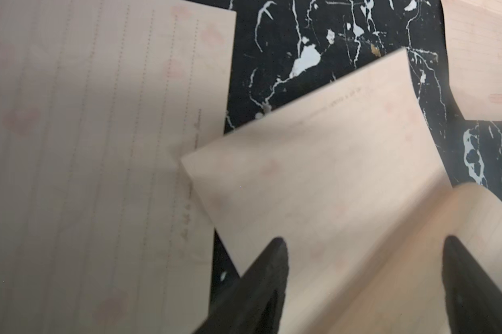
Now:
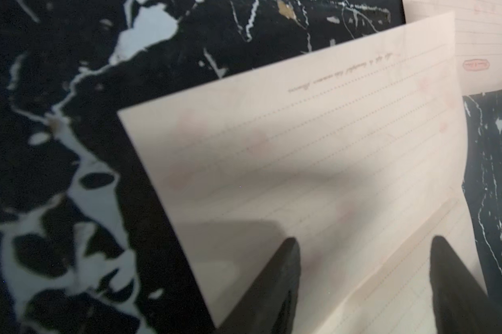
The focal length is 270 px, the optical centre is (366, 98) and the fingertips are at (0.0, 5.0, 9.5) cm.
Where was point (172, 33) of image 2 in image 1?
[318, 62]
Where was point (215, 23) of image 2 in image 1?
[338, 57]
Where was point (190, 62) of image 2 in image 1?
[325, 79]
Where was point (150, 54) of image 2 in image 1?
[307, 73]
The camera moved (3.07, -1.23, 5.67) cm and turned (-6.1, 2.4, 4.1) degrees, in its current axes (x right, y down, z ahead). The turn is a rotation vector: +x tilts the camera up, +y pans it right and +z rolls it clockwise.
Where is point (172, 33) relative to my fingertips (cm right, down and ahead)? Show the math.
In image 1: (318, 62)
Lens distortion: small
With the camera's turn undone = (318, 62) rotated by (6.1, -2.4, -4.1) degrees = (302, 36)
Shift in x = 302 - 172 = 130 px
Pixels from centre = 302 - 366 = -64 px
Depth = (focal length · move right - pixels from centre · move ahead) / shift = (270 · 3.07 - (-64) · 5.67) / 130 = (828.9 - (-362.88)) / 130 = 1191.78 / 130 = 9.2 cm
Right of the camera = (x - centre x) · depth / focal length = (172 - 366) · 9.2 / 270 = -6.6 cm
Down from the camera = (y - centre y) · depth / focal length = (33 - 98) · 9.2 / 270 = -2.2 cm
From the fingertips = (right, down, depth) - fingertips = (-6.6, -2.2, 9.2) - (0.0, 5.0, 9.5) = (-6.6, -7.2, -0.3) cm
Between the fingers? no
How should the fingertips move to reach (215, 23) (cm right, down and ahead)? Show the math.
In image 1: (338, 57)
Lens distortion: small
With the camera's turn undone = (338, 57) rotated by (6.1, -2.4, -4.1) degrees = (322, 29)
Shift in x = 322 - 215 = 107 px
Pixels from centre = 322 - 366 = -44 px
Depth = (focal length · move right - pixels from centre · move ahead) / shift = (270 · 3.07 - (-44) · 5.67) / 107 = (828.9 - (-249.48)) / 107 = 1078.38 / 107 = 10.1 cm
Right of the camera = (x - centre x) · depth / focal length = (215 - 366) · 10.1 / 270 = -5.6 cm
Down from the camera = (y - centre y) · depth / focal length = (23 - 98) · 10.1 / 270 = -2.8 cm
From the fingertips = (right, down, depth) - fingertips = (-5.6, -2.8, 10.1) - (0.0, 5.0, 9.5) = (-5.6, -7.8, 0.6) cm
Between the fingers? no
